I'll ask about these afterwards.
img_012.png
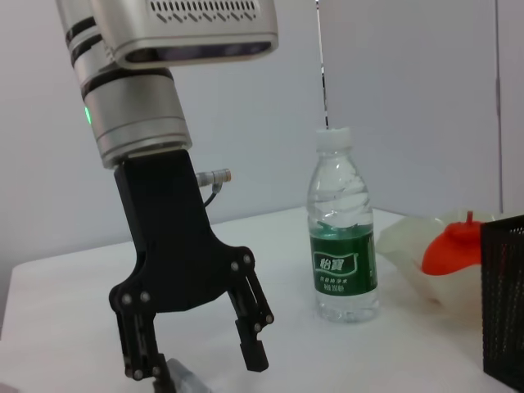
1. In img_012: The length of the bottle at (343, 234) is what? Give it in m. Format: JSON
{"result_m": 0.174}
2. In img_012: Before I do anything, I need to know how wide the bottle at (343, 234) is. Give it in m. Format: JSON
{"result_m": 0.057}
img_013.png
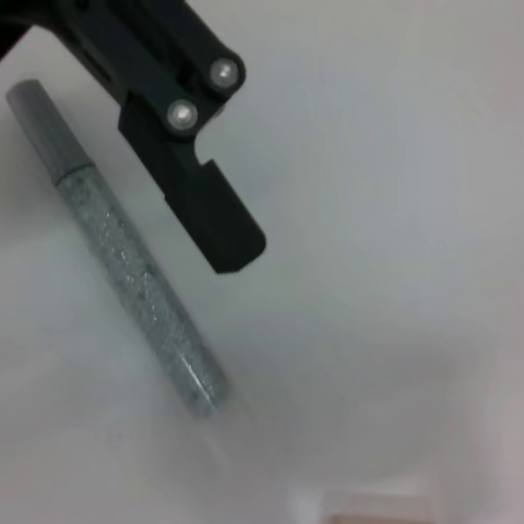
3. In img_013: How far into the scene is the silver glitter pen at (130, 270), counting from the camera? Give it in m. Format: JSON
{"result_m": 0.191}
